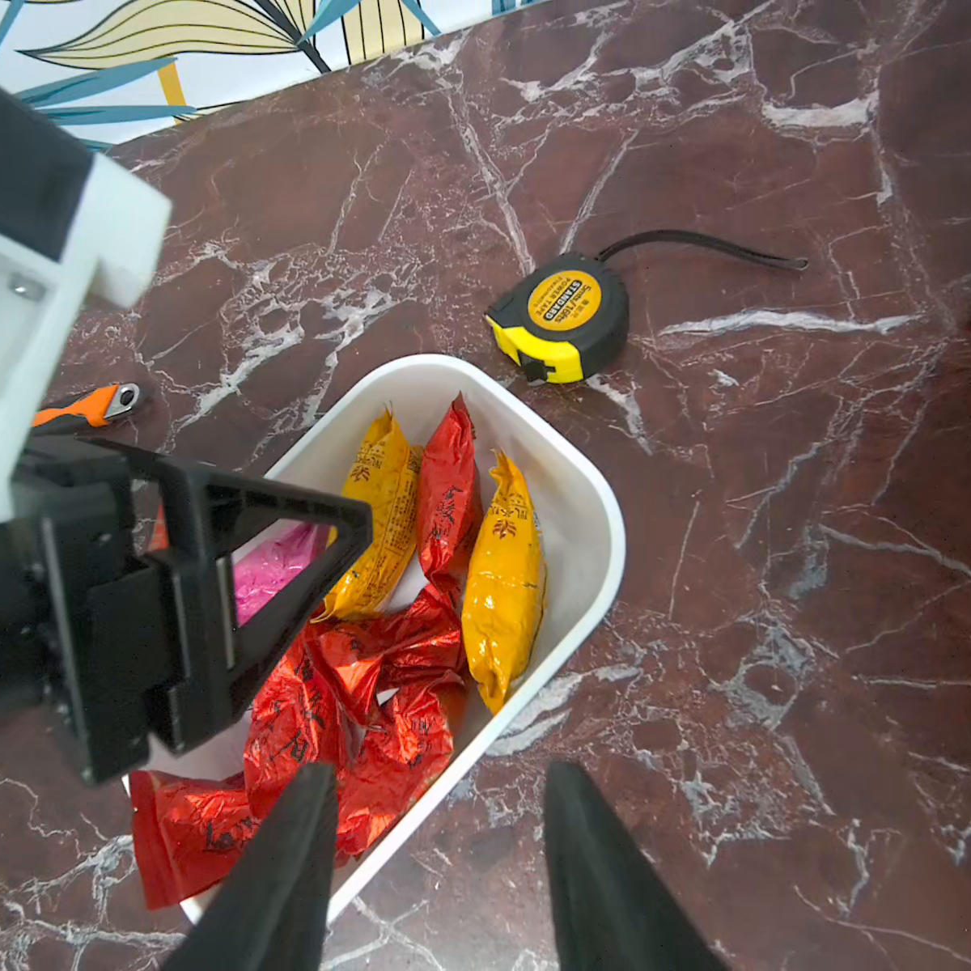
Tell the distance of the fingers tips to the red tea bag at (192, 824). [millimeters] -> 203 mm away.
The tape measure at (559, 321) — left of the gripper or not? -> No.
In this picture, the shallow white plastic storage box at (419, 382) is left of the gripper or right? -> I'm going with left.
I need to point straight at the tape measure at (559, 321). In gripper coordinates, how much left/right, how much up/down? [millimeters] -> It's 67 mm right and 24 mm up.
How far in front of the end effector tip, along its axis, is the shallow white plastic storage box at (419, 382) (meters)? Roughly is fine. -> 0.22 m in the pointing direction.
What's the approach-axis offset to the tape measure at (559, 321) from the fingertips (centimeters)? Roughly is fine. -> 25 cm.
